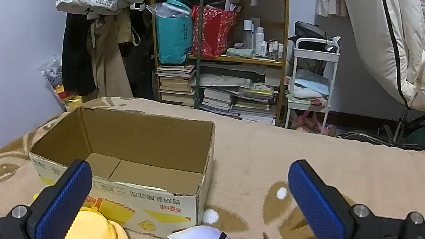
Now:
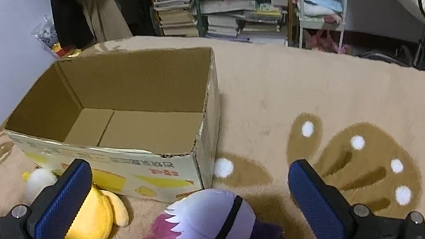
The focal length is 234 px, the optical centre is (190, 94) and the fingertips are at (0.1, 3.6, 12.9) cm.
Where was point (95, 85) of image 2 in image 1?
[108, 135]
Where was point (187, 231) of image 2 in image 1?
out of view
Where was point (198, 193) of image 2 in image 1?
[193, 227]
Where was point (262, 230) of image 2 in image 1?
out of view
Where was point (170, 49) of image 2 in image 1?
[180, 118]
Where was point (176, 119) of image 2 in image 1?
[174, 175]
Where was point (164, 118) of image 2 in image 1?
[164, 172]
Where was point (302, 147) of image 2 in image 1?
[276, 206]
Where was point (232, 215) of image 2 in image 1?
out of view
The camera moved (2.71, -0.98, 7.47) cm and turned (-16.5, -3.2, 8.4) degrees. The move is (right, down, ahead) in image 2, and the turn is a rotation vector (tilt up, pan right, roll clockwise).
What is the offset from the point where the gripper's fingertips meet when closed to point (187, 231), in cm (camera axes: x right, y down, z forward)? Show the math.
In image 1: out of view, so can't triangulate
Depth ≈ 15.5 cm
Right of the camera ≈ -0.3 cm
Down from the camera ≈ 10.4 cm
Offset = (right, down, depth) - fingertips = (-0.3, 10.4, 15.5) - (0.1, 3.6, 12.9) = (-0.4, 6.8, 2.6) cm
Between the fingers? no
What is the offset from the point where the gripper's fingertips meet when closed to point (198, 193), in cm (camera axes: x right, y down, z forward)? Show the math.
In image 1: (193, 227)
Lens distortion: too large to triangulate
Depth ≈ 18.4 cm
Right of the camera ≈ 0.7 cm
Down from the camera ≈ 8.4 cm
Offset = (right, down, depth) - fingertips = (0.7, 8.4, 18.4) - (0.1, 3.6, 12.9) = (0.6, 4.8, 5.5) cm
Between the fingers? no
